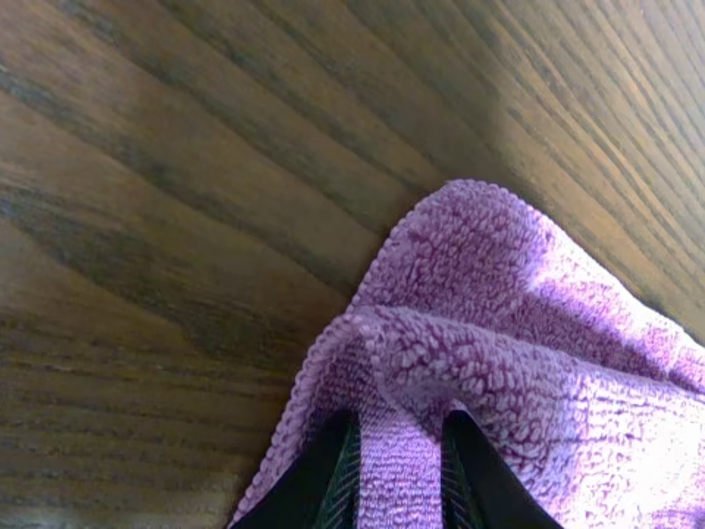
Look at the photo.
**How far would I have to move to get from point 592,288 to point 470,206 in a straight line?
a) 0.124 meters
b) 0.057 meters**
b

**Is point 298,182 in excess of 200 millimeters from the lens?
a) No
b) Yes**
a

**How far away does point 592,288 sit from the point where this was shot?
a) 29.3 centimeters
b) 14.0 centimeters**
b

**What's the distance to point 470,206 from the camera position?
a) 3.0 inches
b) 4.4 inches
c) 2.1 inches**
b

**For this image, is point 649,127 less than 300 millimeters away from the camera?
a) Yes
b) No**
a

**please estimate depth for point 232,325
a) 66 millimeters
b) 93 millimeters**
b

